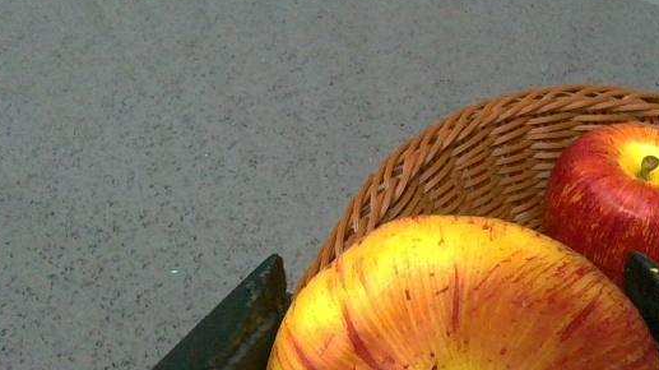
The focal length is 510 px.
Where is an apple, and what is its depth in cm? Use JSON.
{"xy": [451, 333], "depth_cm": 7.1}
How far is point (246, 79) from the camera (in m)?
0.36
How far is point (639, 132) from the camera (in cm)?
22.1
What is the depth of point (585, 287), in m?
0.07
